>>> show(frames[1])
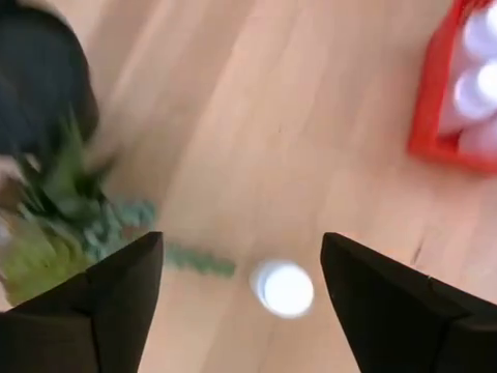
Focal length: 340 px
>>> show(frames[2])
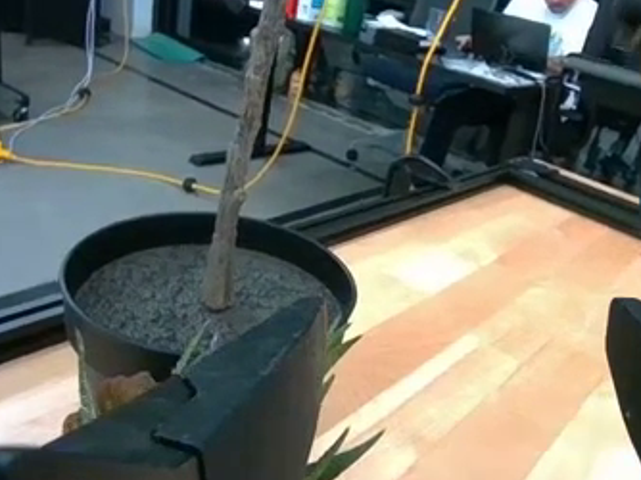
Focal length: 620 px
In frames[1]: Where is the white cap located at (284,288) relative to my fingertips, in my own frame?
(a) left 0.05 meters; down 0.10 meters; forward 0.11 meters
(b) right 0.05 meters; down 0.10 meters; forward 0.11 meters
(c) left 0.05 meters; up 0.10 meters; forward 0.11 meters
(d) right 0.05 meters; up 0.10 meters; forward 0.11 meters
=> b
